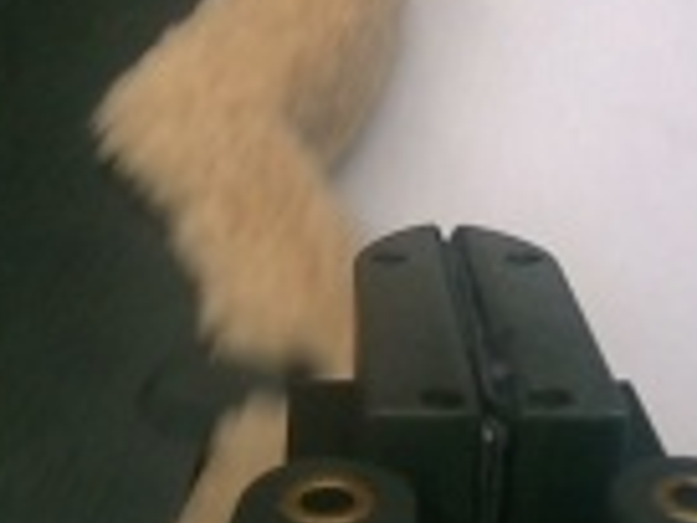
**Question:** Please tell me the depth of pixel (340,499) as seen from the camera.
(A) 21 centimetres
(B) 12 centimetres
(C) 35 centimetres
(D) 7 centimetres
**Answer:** (D) 7 centimetres

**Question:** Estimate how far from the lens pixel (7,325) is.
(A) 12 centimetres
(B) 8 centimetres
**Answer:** (A) 12 centimetres

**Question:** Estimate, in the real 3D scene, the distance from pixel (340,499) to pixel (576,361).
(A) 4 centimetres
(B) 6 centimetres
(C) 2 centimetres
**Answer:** (C) 2 centimetres

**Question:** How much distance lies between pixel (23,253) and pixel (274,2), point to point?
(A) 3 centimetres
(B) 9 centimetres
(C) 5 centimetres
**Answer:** (C) 5 centimetres

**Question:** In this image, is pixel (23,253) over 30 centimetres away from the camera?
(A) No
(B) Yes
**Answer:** (A) No

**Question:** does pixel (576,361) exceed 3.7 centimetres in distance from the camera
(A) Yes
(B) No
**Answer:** (A) Yes

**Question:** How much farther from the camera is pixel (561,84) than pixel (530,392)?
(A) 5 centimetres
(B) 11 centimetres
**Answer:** (B) 11 centimetres

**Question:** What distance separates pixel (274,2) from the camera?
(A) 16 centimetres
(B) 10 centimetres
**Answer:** (A) 16 centimetres

